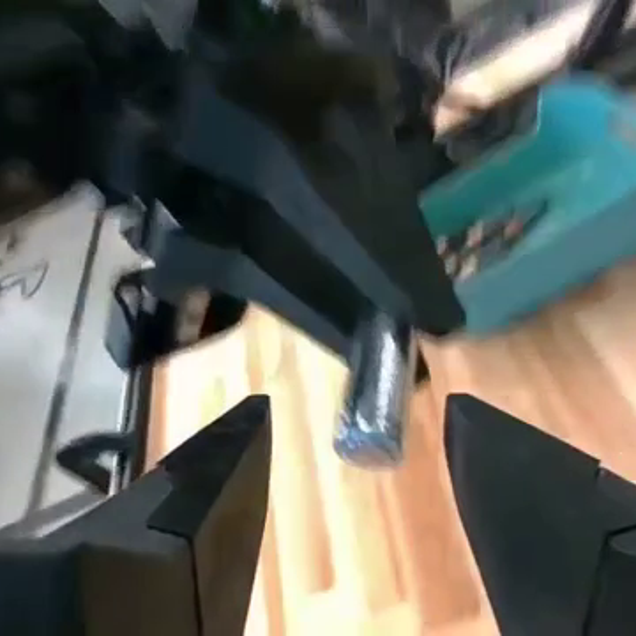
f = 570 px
Question: Using the camera on my hand, how far up or down is the silvery-grey battery @ (384, 350) from where I point? Use a full sentence.
Answer: In the eye-in-hand camera, the up/down gap between the gripper's aim and the silvery-grey battery @ (384, 350) is 0.8cm up.

Question: Determine the left-right offset of the silvery-grey battery @ (384, 350) from the fingertips. Use a full sentence.
Answer: To line the gripper up with the silvery-grey battery @ (384, 350), it needs to move 0.5cm right.

Question: How far does the hand need to go straight ahead to be even with the silvery-grey battery @ (384, 350)? Use a full sentence.
Answer: Moving straight along its axis, the tool tip reaches the level of the silvery-grey battery @ (384, 350) after 1.6cm.

